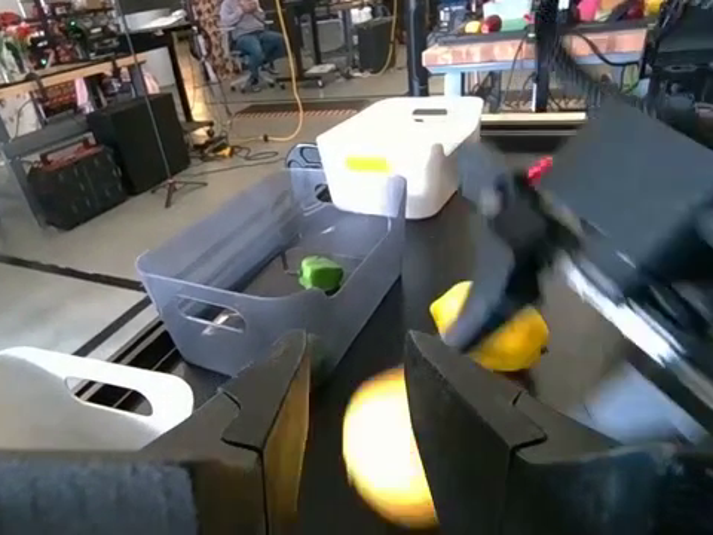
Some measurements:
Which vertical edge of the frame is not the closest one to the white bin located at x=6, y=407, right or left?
right
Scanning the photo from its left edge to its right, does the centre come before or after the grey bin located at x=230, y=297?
after
